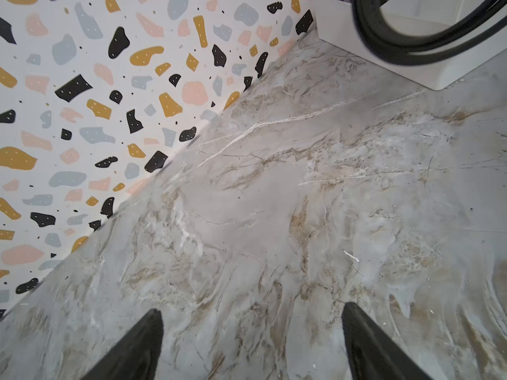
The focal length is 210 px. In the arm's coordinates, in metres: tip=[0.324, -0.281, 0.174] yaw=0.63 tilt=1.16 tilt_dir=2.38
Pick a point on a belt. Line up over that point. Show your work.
Belt: pixel (405, 55)
Spot straight below the gripper: (306, 348)
Error right in the image ≈ 0.208 m
Error up in the image ≈ 0.320 m
Image right, in the arm's axes = (cos(yaw), sin(yaw)) = (cos(0.63), sin(0.63)) = (0.808, 0.589)
Image up, in the arm's axes = (-sin(yaw), cos(yaw)) = (-0.589, 0.808)
Move = error right × image right + error up × image up = 0.208 × (0.808, 0.589) + 0.320 × (-0.589, 0.808) = (-0.020, 0.381) m
Goal = tip + move = (0.324, -0.281) + (-0.020, 0.381) = (0.304, 0.100) m
Distance to move = √((-0.020)² + 0.381²) = 0.382 m
Already lined up (within 0.02 m)? 0.382 ≥ 0.02, so no
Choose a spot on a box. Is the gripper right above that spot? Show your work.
Box: pixel (431, 75)
Spot straight below the gripper: (306, 348)
Error right in the image ≈ 0.225 m
Error up in the image ≈ 0.279 m
Image right, in the arm's axes = (cos(yaw), sin(yaw)) = (cos(0.63), sin(0.63)) = (0.808, 0.589)
Image up, in the arm's axes = (-sin(yaw), cos(yaw)) = (-0.589, 0.808)
Move = error right × image right + error up × image up = 0.225 × (0.808, 0.589) + 0.279 × (-0.589, 0.808) = (0.017, 0.358) m
Goal = tip + move = (0.324, -0.281) + (0.017, 0.358) = (0.341, 0.077) m
Distance to move = √(0.017² + 0.358²) = 0.358 m
Lined up (within 0.02 m)? 0.358 ≥ 0.02, so no
